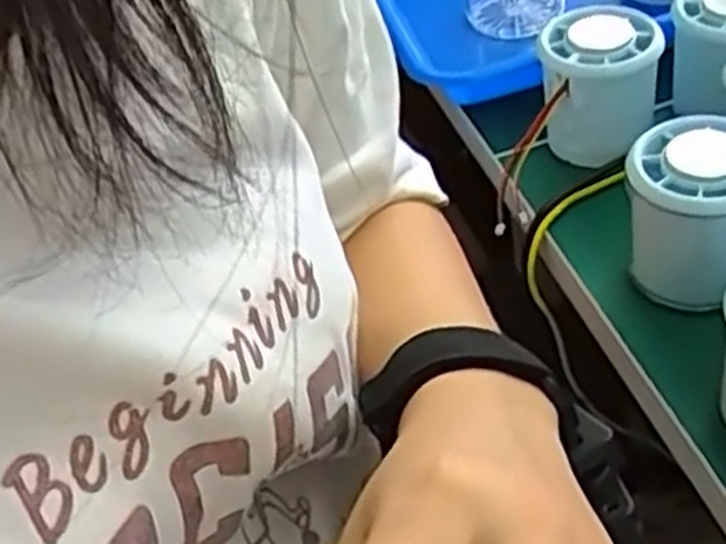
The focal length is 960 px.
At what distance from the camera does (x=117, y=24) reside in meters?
0.221

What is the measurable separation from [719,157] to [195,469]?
225 millimetres

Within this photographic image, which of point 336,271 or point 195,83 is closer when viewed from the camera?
point 195,83

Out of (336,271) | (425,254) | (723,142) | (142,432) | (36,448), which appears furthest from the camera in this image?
(425,254)

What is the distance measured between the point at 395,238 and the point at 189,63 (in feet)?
0.537

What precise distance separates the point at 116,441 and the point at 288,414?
0.055 meters

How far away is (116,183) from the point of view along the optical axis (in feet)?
0.714

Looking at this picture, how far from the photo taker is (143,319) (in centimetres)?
22.4

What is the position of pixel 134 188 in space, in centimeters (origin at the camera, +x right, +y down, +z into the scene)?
(-5.0, -1.8, 22.2)

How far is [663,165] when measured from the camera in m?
0.348

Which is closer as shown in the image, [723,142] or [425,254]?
[723,142]

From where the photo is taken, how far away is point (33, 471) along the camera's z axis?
0.212 meters

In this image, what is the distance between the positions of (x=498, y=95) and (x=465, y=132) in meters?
0.030

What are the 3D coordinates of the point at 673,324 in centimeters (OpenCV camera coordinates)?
(12.0, 2.0, 35.9)

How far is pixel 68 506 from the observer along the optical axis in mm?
217

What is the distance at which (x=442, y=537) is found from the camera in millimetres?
191

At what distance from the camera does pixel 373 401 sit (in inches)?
11.65

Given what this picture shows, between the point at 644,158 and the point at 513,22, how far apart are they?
0.211 m

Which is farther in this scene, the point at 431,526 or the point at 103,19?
the point at 103,19

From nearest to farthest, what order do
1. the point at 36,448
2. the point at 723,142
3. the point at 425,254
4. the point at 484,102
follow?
1. the point at 36,448
2. the point at 723,142
3. the point at 425,254
4. the point at 484,102

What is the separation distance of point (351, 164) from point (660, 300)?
0.439 ft

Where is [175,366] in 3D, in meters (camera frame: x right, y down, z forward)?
(-0.044, 0.022, 0.232)

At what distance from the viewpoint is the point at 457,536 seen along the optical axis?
19.3 cm
